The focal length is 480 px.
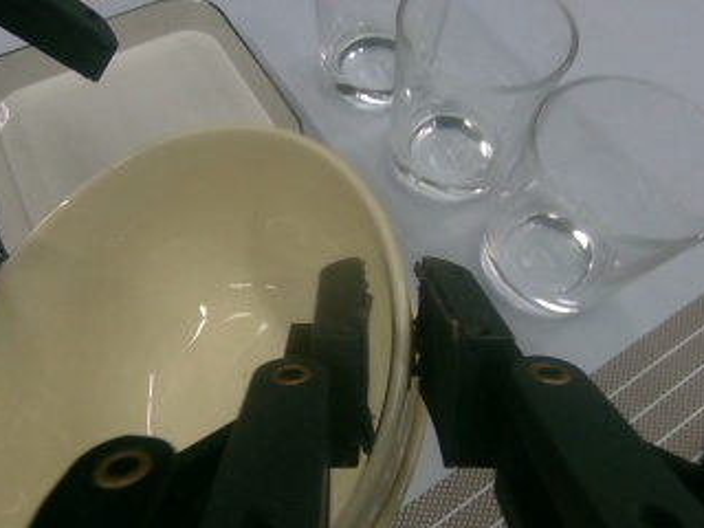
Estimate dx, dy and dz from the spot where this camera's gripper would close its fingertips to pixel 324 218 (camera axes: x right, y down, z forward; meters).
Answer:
(-0.014, -0.018, 0.005)

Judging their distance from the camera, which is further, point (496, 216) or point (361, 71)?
point (361, 71)

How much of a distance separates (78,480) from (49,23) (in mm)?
164

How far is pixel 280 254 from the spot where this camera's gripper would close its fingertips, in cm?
4.4

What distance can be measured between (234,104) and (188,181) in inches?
6.54

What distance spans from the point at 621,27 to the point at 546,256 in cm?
19.4

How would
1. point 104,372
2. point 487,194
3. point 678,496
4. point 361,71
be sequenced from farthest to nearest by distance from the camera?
point 361,71, point 487,194, point 104,372, point 678,496

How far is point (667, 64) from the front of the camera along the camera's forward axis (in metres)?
0.30

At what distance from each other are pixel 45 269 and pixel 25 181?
168mm

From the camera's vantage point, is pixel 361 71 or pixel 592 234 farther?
pixel 361 71

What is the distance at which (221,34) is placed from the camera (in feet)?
0.93

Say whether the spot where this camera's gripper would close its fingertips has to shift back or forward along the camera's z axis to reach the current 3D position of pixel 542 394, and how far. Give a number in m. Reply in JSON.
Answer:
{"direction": "back", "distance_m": 0.049}

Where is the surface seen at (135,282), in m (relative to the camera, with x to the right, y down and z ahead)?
(-0.065, 0.006, 0.143)

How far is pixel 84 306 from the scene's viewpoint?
13.4 centimetres

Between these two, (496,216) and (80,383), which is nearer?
(80,383)

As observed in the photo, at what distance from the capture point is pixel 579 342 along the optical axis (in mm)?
225

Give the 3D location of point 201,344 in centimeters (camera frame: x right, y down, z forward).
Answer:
(-5.1, 2.7, 16.0)

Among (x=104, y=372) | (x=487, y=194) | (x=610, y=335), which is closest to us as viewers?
(x=104, y=372)

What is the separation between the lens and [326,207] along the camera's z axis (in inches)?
4.45

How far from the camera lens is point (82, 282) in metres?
0.13

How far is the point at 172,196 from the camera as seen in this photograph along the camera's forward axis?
0.13m

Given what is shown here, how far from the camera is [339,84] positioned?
0.28m

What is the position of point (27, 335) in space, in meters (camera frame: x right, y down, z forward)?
(-0.081, 0.018, 0.118)

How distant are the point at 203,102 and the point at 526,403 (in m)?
0.26

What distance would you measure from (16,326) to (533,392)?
117mm

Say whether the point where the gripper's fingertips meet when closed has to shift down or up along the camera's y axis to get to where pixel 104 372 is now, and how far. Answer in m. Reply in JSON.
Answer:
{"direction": "down", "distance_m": 0.026}

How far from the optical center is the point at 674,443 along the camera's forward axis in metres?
0.21
